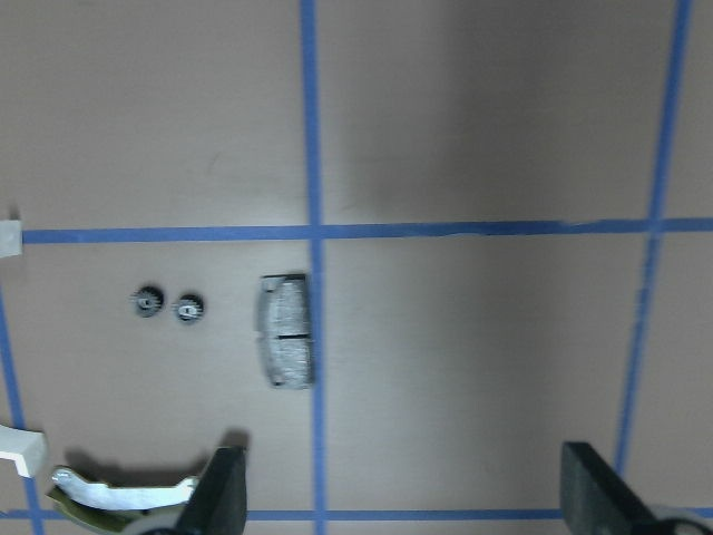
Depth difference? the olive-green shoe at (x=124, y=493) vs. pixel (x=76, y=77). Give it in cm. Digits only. 5.5
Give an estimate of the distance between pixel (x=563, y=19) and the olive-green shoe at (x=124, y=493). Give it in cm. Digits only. 48.4
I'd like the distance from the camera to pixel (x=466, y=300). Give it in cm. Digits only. 39.5
